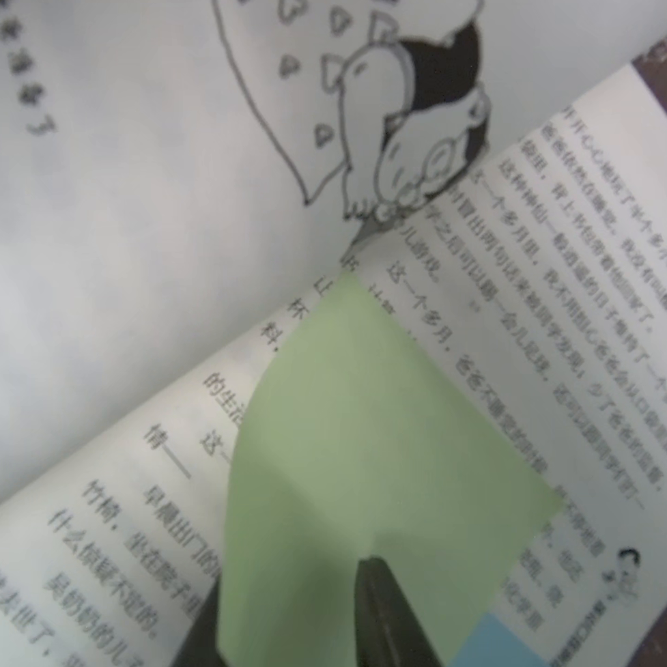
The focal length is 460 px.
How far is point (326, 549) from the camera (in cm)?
9.2
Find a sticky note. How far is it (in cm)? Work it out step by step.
Location: (376, 465)
Endpoints: (218, 636), (468, 400)
Size in the image = √((468 - 218)² + (636 - 400)²) = 344 px
True size ≈ 6.8 cm
Depth = focal length × true size / size in the image = 460 × 6.8 / 344 = 9.1 cm
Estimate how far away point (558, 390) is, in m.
0.114
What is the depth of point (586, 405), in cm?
11.6
